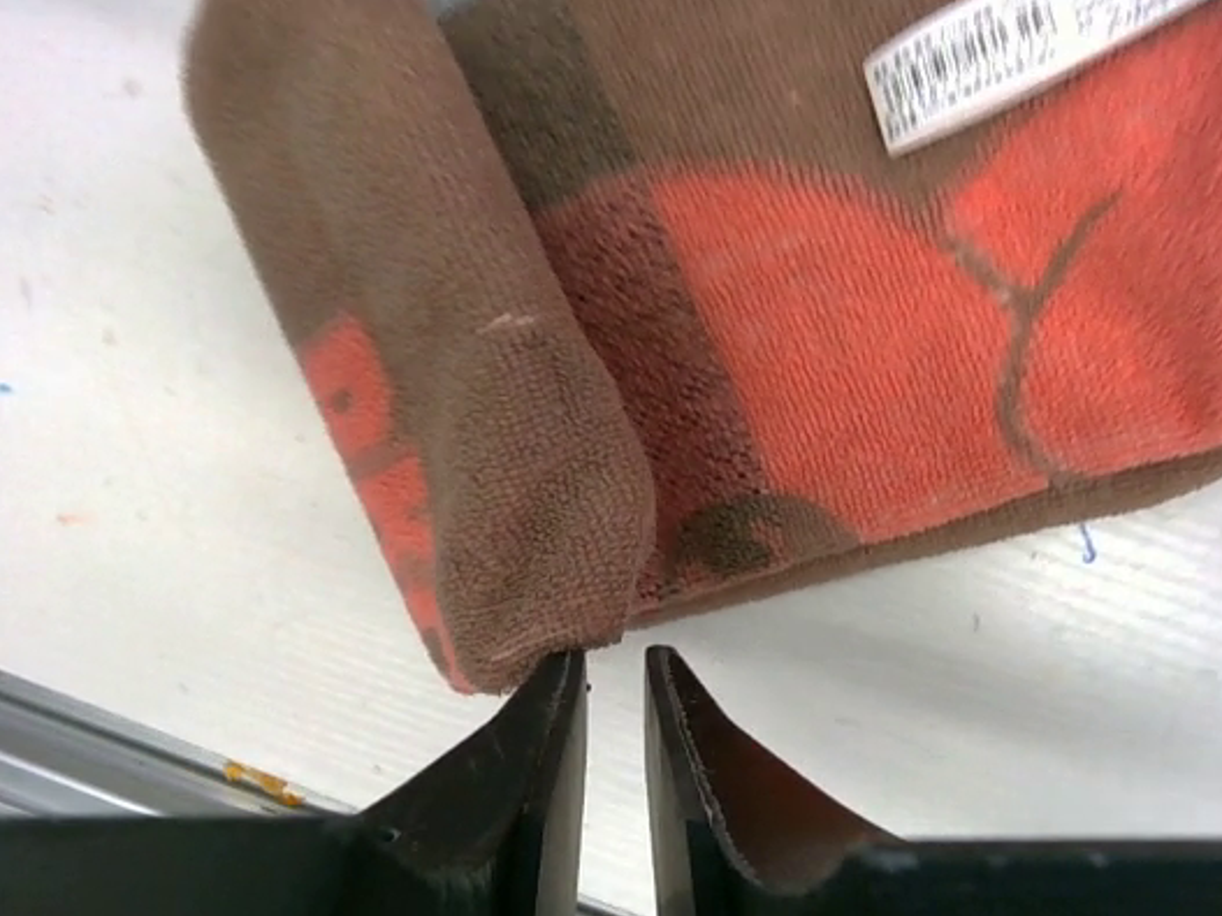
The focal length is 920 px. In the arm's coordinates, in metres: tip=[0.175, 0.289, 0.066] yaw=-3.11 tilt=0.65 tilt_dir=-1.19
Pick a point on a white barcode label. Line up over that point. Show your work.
White barcode label: pixel (1002, 45)
Spot straight below the gripper: (664, 594)
Error right in the image ≈ 0.054 m
Error up in the image ≈ 0.095 m
Image right, in the arm's axes = (cos(yaw), sin(yaw)) = (cos(-3.11), sin(-3.11)) = (-1.000, -0.032)
Image up, in the arm's axes = (-sin(yaw), cos(yaw)) = (0.032, -1.000)
Move = error right * image right + error up * image up = 0.054 * (-1.000, -0.032) + 0.095 * (0.032, -1.000) = (-0.051, -0.097) m
Goal = tip + move = (0.175, 0.289) + (-0.051, -0.097) = (0.124, 0.192) m
Length of the move = sqrt((-0.051)^2 + (-0.097)^2) = 0.110 m
Lined up already (within 0.02 m)? 0.110 >= 0.02, so no
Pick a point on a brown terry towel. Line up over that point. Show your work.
Brown terry towel: pixel (652, 349)
Spot straight below the gripper: (664, 594)
Error right in the image ≈ -0.002 m
Error up in the image ≈ 0.049 m
Image right, in the arm's axes = (cos(yaw), sin(yaw)) = (cos(-3.11), sin(-3.11)) = (-1.000, -0.032)
Image up, in the arm's axes = (-sin(yaw), cos(yaw)) = (0.032, -1.000)
Move = error right * image right + error up * image up = -0.002 * (-1.000, -0.032) + 0.049 * (0.032, -1.000) = (0.004, -0.049) m
Goal = tip + move = (0.175, 0.289) + (0.004, -0.049) = (0.179, 0.240) m
Length of the move = sqrt(0.004^2 + (-0.049)^2) = 0.049 m
Lined up already (within 0.02 m)? 0.049 >= 0.02, so no
